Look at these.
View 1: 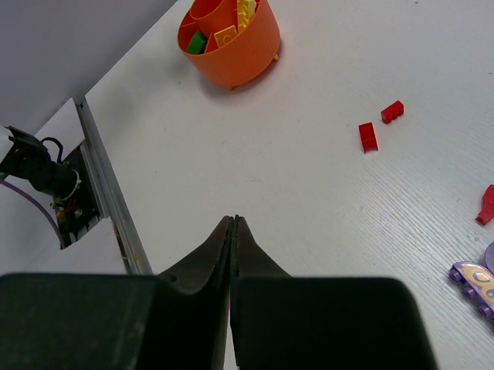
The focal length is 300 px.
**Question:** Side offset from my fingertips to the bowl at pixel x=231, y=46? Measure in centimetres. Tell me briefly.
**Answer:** Roughly 1.7 cm left.

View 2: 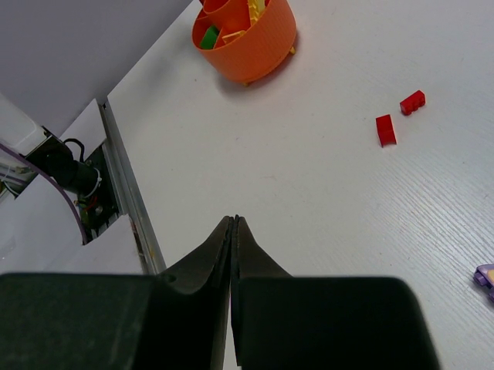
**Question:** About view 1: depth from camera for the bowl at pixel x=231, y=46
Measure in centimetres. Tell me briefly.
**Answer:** Its depth is about 41.6 cm.

